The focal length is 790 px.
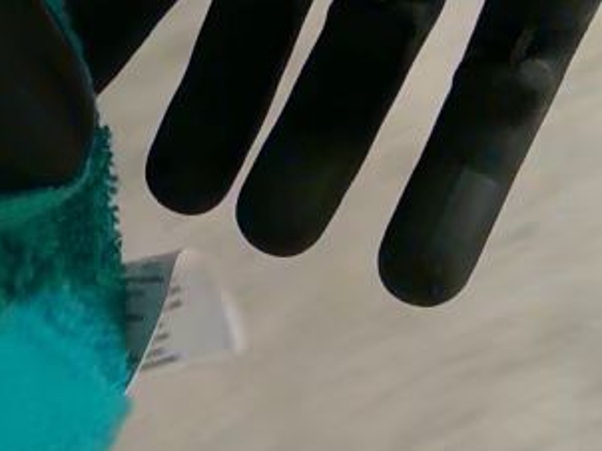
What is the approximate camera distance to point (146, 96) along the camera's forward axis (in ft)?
1.570

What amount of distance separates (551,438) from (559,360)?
5.2 centimetres

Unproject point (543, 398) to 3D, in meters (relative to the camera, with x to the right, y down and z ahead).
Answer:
(0.157, 0.114, 0.538)

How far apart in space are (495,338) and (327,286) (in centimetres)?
11.4

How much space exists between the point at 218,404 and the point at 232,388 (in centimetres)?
1.4

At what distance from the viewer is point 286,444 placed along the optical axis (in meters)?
0.504

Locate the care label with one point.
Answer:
(186, 312)

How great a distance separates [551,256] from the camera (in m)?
0.544

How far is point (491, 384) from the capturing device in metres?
0.529

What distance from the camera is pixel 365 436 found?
51.6cm

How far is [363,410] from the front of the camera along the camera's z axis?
20.35 inches

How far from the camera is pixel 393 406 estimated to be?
0.520 metres

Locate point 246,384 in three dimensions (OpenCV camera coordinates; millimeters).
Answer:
(-36, 103, 507)

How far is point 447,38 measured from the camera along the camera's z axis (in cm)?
53.2
